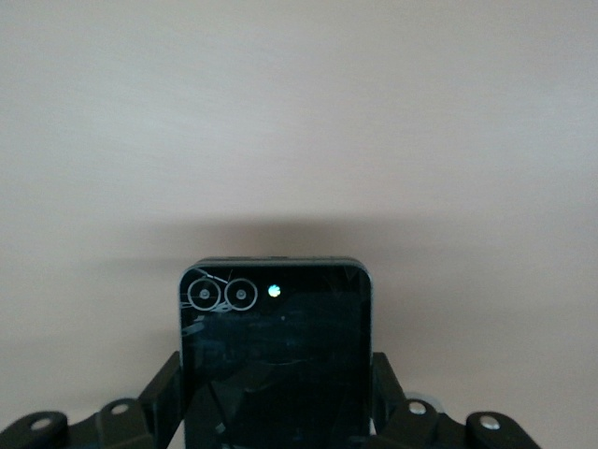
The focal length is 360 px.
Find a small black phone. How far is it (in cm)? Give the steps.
Pixel: (277, 327)
Edge pixels: (181, 353), (371, 353)
Size in pixels = 371 - 181 = 190 px
Physical size ≈ 7.3 cm
Depth = focal length * physical size / size in pixels = 360 * 7.3 / 190 = 13.8 cm
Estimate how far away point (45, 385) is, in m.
0.213
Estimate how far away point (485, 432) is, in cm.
9.5
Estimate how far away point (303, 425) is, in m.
0.138
